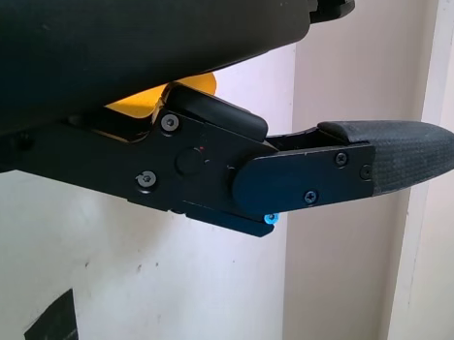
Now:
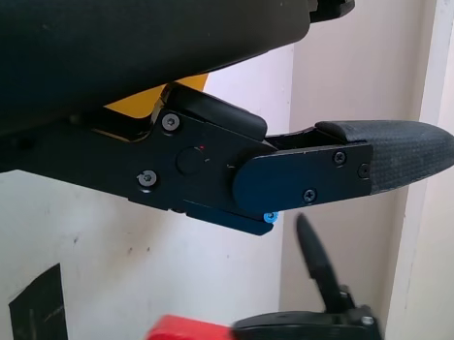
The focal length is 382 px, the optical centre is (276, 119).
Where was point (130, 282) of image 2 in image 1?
[140, 298]
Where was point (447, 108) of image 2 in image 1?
[449, 106]
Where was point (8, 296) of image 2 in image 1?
[23, 326]
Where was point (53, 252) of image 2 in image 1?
[65, 278]
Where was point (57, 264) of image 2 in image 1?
[70, 290]
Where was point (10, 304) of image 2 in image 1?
[25, 334]
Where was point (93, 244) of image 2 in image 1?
[104, 266]
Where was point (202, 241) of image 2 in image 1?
[208, 250]
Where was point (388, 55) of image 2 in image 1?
[390, 56]
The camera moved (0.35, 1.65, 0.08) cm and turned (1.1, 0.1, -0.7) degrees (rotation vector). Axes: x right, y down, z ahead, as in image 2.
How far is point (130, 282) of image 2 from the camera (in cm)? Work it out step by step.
In image 1: (140, 298)
Lens distortion: small
Corrected for the turn = (140, 298) rotated by (-1.1, -0.1, 0.7) degrees = (136, 305)
Shift in y = 305 − 282 = 23 px
Pixels from centre = 305 − 119 = 186 px
Depth = (focal length × move down − pixels from centre × move ahead) ÷ shift = (382 × 1.65 − 186 × 0.08) ÷ 23 = (630.3 − 14.88) ÷ 23 = 615.42 ÷ 23 = 26.8 cm
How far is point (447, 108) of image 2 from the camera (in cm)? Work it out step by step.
In image 1: (449, 106)
Lens distortion: small
Corrected for the turn = (449, 106) rotated by (-1.1, -0.1, 0.7) degrees = (448, 115)
Shift in y = 115 − 108 = 7 px, too small to triangulate
Depth by eye ≈ 80.0 cm
